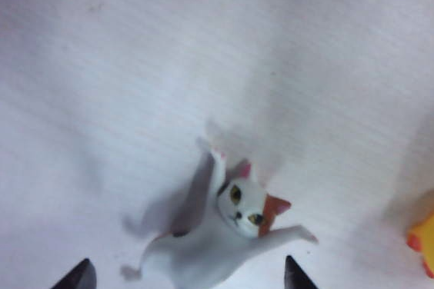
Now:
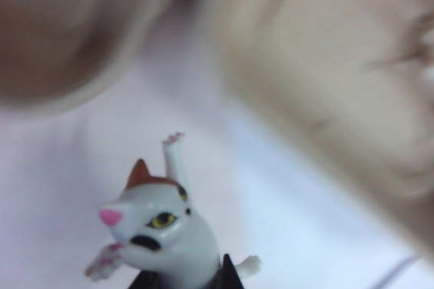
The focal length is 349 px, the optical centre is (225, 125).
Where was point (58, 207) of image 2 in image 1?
out of view
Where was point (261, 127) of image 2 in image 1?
out of view
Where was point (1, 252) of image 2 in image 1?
[172, 35]
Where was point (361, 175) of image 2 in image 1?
out of view
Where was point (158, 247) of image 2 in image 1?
moved
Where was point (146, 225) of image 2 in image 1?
moved
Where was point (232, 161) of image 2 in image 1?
out of view
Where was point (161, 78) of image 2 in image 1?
out of view
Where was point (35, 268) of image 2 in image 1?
[219, 74]
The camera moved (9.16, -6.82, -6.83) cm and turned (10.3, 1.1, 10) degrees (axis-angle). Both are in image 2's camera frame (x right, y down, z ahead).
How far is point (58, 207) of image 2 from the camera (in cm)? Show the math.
Match in image 1: out of view, so can't triangulate
Depth by eye ≈ 17.6 cm
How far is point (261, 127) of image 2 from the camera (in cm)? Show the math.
Match in image 1: out of view, so can't triangulate
Depth by eye ≈ 18.2 cm
